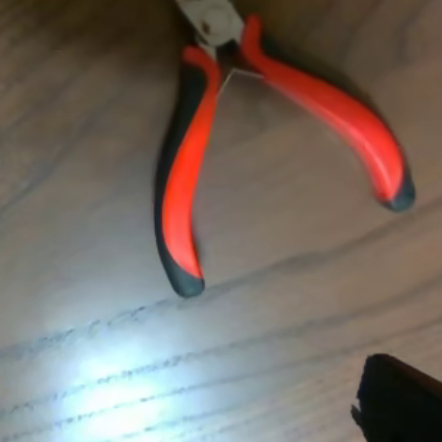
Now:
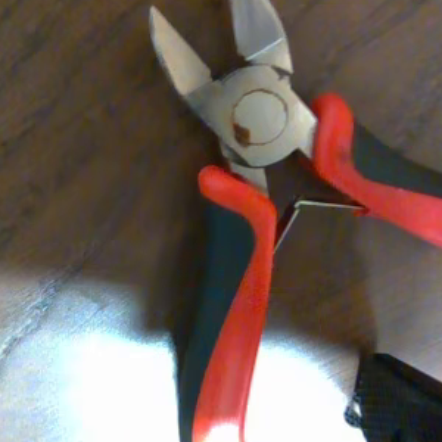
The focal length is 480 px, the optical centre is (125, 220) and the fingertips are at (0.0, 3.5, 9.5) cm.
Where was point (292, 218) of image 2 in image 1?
[228, 77]
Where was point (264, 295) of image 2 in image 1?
[209, 116]
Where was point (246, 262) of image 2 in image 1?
[202, 95]
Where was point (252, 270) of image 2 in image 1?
[204, 99]
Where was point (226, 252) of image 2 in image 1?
[191, 92]
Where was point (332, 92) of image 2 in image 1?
[255, 18]
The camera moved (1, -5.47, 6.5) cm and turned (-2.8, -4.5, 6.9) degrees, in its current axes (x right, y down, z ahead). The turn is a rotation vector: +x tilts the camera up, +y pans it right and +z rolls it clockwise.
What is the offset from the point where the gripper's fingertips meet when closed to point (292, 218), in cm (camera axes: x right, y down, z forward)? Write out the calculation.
Match in image 1: (228, 77)
Lens distortion: small
Corrected for the turn = (228, 77) rotated by (2.8, 4.5, -6.9) degrees = (250, 34)
Disparity in y = 34 - 218 = -184 px
Pixels from centre = 34 - 220 = -186 px
Depth = (focal length * move down - pixels from centre * move ahead) / disparity = (480 * (-5.47) - (-186) * 6.5) / (-184) = (-2625.6 - (-1209)) / (-184) = -1416.6 / (-184) = 7.7 cm
Right of the camera = (x - centre x) * depth / focal length = (292 - 125) * 7.7 / 480 = 2.7 cm
Down from the camera = (y - centre y) * depth / focal length = (218 - 220) * 7.7 / 480 = 0.0 cm
Offset = (right, down, depth) - fingertips = (2.7, 0.0, 7.7) - (0.0, 3.5, 9.5) = (2.7, -3.5, -1.8) cm
Is that point where the fingertips would close? no
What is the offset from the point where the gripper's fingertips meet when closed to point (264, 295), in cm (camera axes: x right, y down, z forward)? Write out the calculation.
Match in image 1: (209, 116)
Lens distortion: small
Corrected for the turn = (209, 116) rotated by (2.8, 4.5, -6.9) degrees = (235, 77)
Disparity in y = 77 - 295 = -218 px
Pixels from centre = 77 - 220 = -143 px
Depth = (focal length * move down - pixels from centre * move ahead) / disparity = (480 * (-5.47) - (-143) * 6.5) / (-218) = (-2625.6 - (-929.5)) / (-218) = -1696.1 / (-218) = 7.8 cm
Right of the camera = (x - centre x) * depth / focal length = (264 - 125) * 7.8 / 480 = 2.3 cm
Down from the camera = (y - centre y) * depth / focal length = (295 - 220) * 7.8 / 480 = 1.2 cm
Offset = (right, down, depth) - fingertips = (2.3, 1.2, 7.8) - (0.0, 3.5, 9.5) = (2.3, -2.3, -1.7) cm
Is that point where the fingertips would close? no
